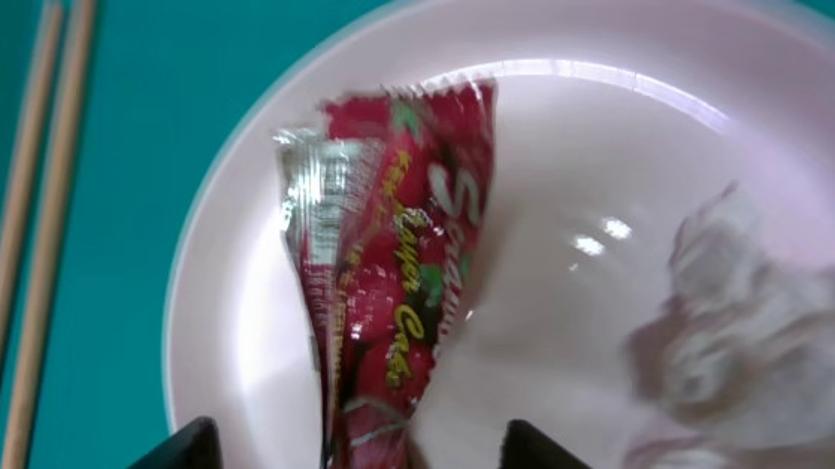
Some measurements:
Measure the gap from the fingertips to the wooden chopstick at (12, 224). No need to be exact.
0.16 m
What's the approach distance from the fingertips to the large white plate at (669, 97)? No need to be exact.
0.04 m
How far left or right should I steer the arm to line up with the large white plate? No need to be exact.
0.07 m to the right
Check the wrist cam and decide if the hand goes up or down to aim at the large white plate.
Up
